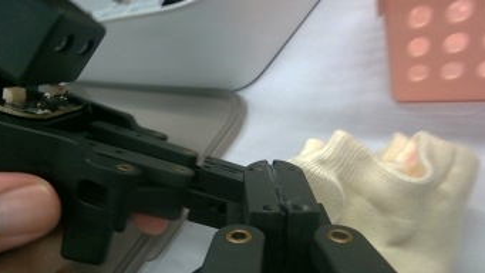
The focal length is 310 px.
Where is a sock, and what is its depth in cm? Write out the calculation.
Pixel: (386, 192)
Endpoints: (335, 132), (460, 234)
Apparent size = √((460 − 335)² + (234 − 132)²) = 161 px
Physical size ≈ 5.1 cm
Distance from the camera = focal length × physical size ÷ apparent size = 310 × 5.1 ÷ 161 = 9.8 cm
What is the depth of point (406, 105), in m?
0.179
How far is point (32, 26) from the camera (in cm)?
10.4
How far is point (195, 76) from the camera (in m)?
0.254
